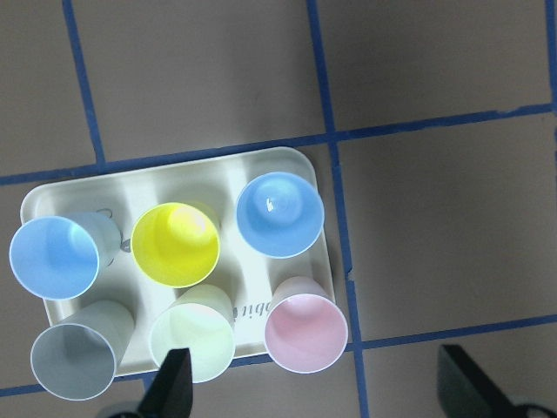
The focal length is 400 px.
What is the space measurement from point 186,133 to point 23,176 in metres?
0.17

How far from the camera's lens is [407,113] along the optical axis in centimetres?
41.3

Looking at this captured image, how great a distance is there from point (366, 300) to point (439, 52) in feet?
0.89

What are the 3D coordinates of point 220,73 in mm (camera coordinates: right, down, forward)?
(-62, -135, 403)

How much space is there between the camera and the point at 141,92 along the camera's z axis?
0.40 m

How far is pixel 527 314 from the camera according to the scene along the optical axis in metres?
0.46

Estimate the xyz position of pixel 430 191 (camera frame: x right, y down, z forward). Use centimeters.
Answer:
(15.8, -1.8, 43.0)

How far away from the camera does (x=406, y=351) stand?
0.46 metres

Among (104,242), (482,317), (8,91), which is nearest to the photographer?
(104,242)

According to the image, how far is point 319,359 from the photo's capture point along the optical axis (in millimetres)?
375

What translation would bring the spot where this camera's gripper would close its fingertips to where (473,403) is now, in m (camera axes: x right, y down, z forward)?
(0.044, -0.001, -0.043)

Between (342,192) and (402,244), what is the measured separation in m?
0.09

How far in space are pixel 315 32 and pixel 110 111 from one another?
0.22 m

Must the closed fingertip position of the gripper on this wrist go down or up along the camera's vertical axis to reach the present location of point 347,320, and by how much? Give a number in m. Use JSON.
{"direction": "down", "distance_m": 0.065}

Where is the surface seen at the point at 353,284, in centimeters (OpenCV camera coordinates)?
(7.8, 8.3, 43.8)

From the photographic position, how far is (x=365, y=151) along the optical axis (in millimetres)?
416

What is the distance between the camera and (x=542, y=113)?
41.9 centimetres

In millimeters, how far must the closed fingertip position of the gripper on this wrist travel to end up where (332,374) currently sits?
325

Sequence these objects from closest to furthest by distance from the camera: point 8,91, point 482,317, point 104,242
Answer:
point 104,242 < point 8,91 < point 482,317

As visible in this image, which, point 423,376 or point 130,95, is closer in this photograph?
point 130,95

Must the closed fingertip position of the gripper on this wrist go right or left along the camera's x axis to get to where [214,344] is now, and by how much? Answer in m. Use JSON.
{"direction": "left", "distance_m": 0.076}

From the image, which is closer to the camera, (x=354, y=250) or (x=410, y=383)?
(x=354, y=250)

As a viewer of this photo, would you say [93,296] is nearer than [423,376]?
Yes

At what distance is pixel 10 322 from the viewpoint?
434 millimetres

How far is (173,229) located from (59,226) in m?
0.10

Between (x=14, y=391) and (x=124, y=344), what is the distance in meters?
0.17

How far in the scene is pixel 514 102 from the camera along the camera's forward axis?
417 millimetres
